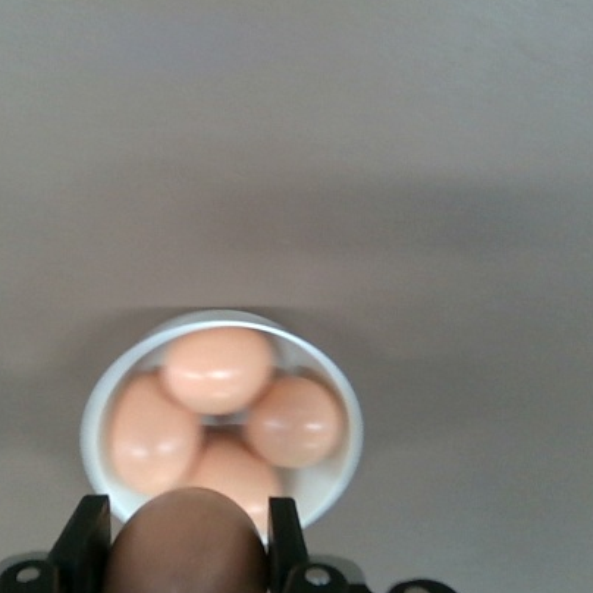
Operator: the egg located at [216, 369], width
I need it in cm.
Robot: 4.6 cm
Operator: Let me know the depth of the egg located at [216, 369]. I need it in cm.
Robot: 22.9 cm
